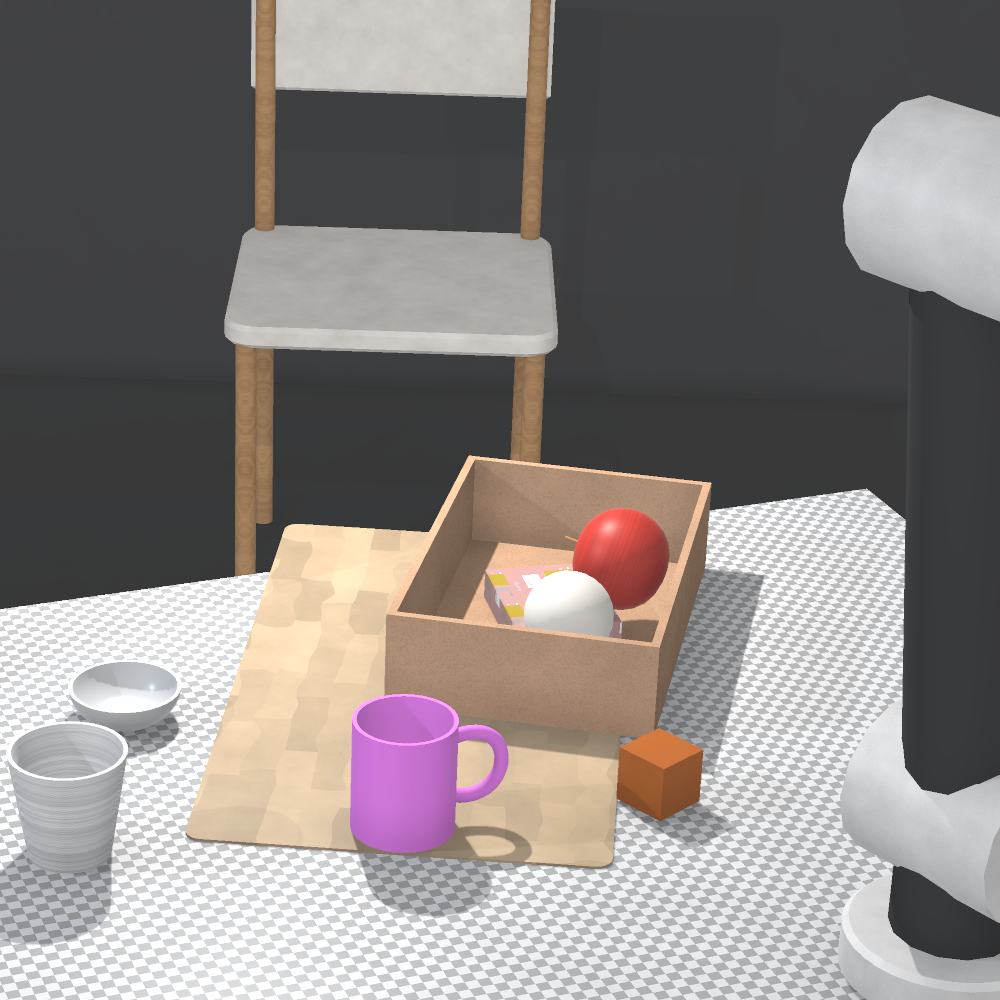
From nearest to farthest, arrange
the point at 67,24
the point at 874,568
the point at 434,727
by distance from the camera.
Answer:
the point at 434,727
the point at 874,568
the point at 67,24

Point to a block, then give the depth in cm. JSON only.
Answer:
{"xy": [659, 774], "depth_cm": 196.5}

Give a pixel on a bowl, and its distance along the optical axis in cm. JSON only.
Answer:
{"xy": [125, 693], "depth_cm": 210.5}

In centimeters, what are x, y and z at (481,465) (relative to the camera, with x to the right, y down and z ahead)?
(-1.5, -2.8, 234.7)

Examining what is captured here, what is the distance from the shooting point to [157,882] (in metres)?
1.885

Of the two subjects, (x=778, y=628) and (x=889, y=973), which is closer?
(x=889, y=973)

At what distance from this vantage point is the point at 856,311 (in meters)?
4.759

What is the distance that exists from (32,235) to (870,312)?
1.382 m

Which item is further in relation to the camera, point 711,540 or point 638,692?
point 711,540

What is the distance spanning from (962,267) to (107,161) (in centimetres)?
325.0

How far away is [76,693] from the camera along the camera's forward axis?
2077 mm

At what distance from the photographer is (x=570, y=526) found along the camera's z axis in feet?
7.722

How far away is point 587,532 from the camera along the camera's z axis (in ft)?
7.175

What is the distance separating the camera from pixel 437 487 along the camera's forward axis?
4438mm

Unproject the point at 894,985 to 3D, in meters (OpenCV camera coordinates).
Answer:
(0.242, 0.298, 1.765)

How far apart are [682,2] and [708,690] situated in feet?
8.401

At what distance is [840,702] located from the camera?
2.150m

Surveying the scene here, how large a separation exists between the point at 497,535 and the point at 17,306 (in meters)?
2.524

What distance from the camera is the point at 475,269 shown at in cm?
399.0
